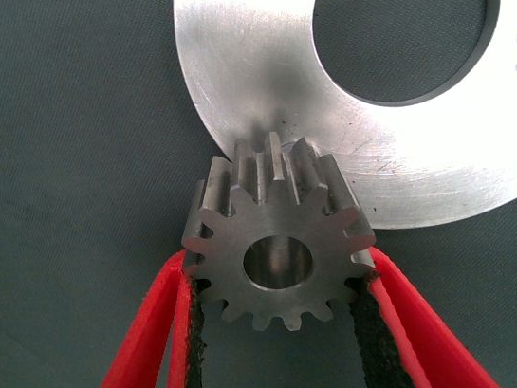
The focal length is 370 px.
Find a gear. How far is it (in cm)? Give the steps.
Pixel: (279, 233)
Opposite edges: (195, 277), (352, 193)
Apparent size = √((352 - 195)² + (277 - 193)²) = 178 px
True size ≈ 3.9 cm
Distance from the camera = focal length × true size / apparent size = 370 × 3.9 / 178 = 8.1 cm
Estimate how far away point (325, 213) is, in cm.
7.4
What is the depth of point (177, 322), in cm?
7.0
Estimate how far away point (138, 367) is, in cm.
6.5
